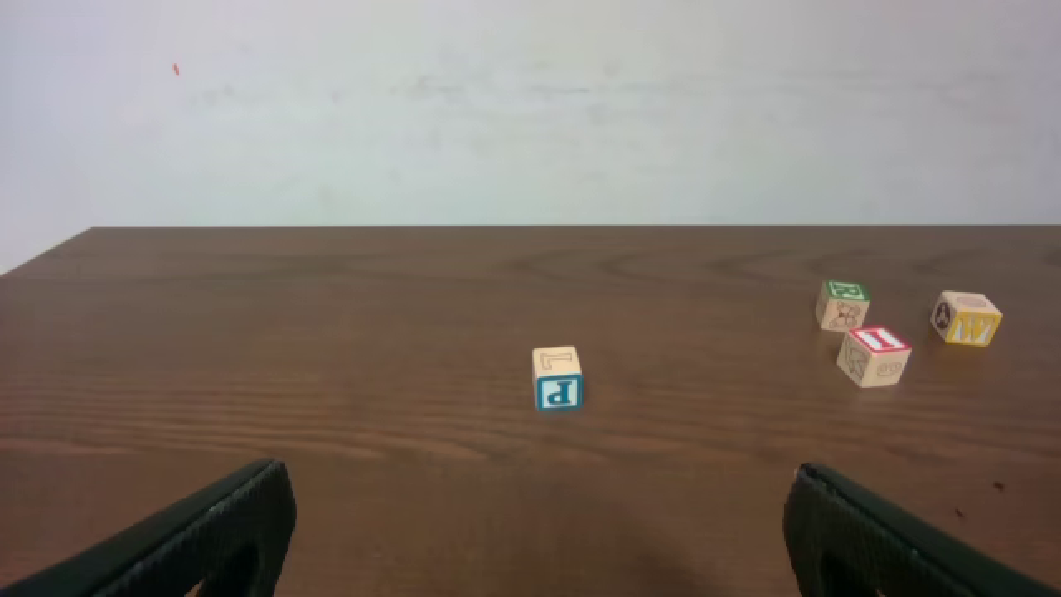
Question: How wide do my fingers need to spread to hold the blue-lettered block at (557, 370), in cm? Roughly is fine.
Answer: Roughly 3 cm.

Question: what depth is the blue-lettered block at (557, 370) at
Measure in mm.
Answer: It's roughly 347 mm from the lens.

